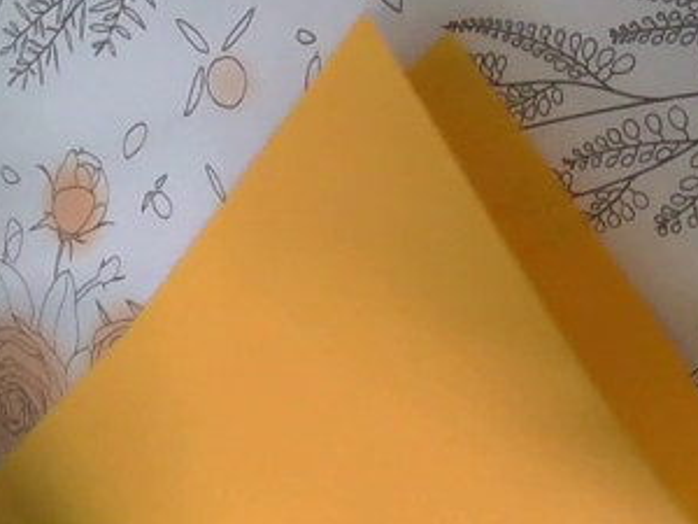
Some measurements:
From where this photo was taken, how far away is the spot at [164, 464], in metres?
about 0.186 metres
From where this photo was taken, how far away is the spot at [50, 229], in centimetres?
about 19.6 centimetres
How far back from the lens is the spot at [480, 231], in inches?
about 5.4 inches
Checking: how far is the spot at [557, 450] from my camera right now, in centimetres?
about 13.7 centimetres
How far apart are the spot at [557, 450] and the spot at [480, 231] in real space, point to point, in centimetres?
about 3.5 centimetres
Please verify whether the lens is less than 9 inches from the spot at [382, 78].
yes
